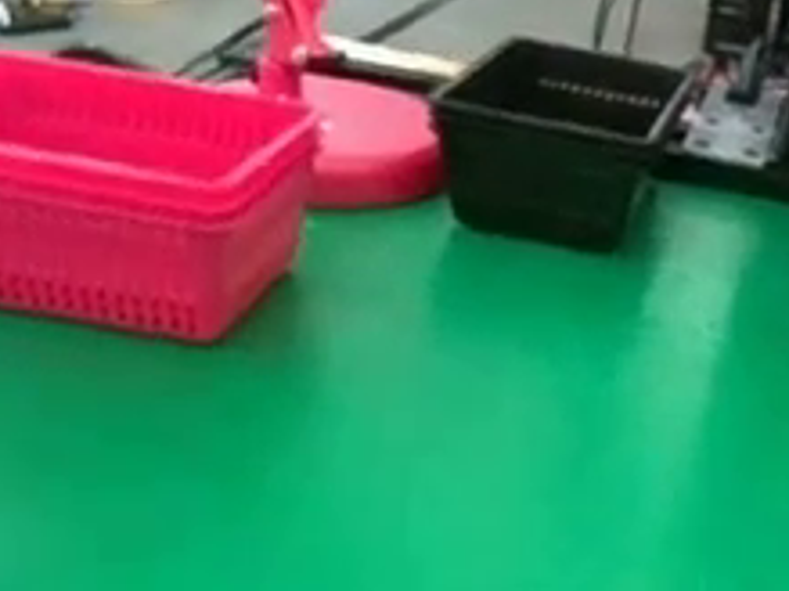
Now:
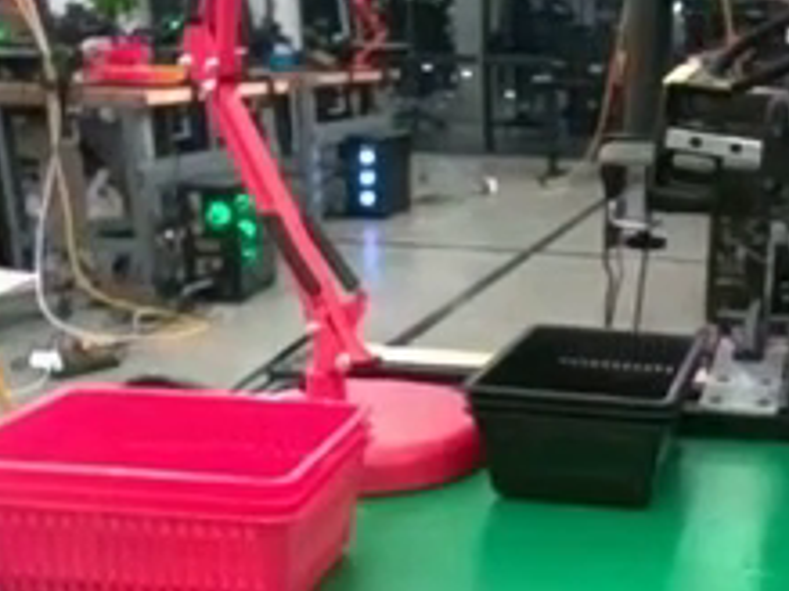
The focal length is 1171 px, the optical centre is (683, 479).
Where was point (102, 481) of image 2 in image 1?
[16, 164]
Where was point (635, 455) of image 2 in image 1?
[608, 195]
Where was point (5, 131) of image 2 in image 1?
out of view
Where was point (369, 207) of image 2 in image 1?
out of view
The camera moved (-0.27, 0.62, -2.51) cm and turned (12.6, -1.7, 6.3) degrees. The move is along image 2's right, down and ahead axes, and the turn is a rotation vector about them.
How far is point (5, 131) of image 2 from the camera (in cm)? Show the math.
In image 1: out of view, so can't triangulate
Depth by eye ≈ 410.4 cm
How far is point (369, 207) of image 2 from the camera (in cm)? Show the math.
In image 1: out of view, so can't triangulate
Depth by eye ≈ 556.1 cm
